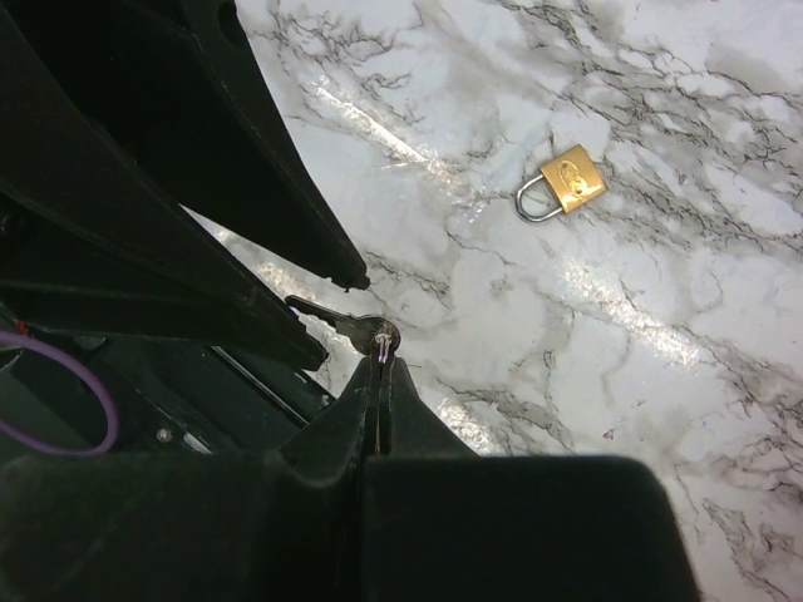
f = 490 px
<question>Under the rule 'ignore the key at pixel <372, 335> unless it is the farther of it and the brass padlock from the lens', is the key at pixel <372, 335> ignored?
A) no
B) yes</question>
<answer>B</answer>
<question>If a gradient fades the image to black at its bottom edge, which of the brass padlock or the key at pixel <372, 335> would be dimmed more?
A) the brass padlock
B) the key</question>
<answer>B</answer>
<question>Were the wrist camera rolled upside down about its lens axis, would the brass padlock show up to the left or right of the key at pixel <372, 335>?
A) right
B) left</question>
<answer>B</answer>
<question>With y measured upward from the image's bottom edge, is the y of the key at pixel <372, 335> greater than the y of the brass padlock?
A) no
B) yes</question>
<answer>A</answer>
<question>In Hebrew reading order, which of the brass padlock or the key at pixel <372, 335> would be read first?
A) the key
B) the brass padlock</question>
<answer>B</answer>
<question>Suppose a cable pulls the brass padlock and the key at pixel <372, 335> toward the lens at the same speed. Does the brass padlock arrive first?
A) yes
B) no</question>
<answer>B</answer>
